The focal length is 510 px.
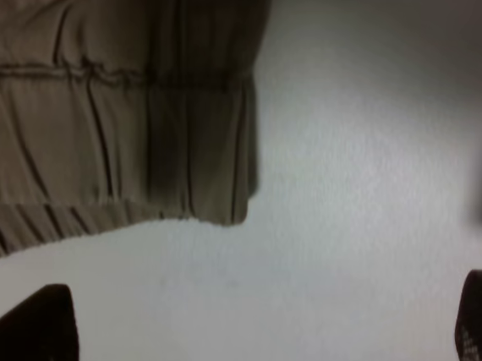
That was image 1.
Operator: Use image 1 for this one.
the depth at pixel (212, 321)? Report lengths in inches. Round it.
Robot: 9 inches
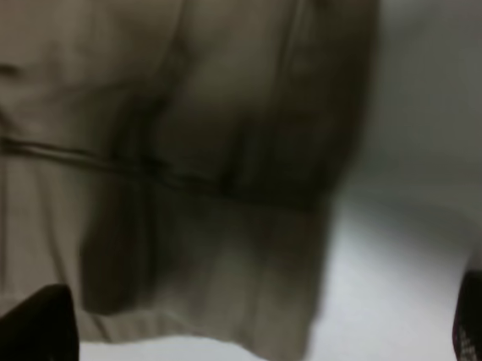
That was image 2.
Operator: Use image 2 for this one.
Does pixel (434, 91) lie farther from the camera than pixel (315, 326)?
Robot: no
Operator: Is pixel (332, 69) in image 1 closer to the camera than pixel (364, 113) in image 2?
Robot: no
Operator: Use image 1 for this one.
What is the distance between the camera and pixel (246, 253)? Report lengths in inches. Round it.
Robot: 8 inches
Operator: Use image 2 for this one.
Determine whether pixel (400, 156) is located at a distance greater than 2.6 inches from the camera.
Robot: yes
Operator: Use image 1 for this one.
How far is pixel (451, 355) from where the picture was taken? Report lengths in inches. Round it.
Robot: 7 inches
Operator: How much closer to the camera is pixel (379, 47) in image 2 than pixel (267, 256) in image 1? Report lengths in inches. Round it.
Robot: 3 inches
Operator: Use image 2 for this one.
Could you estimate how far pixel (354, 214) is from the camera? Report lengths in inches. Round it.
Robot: 5 inches
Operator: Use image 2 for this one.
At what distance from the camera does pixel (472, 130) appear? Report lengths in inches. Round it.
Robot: 5 inches
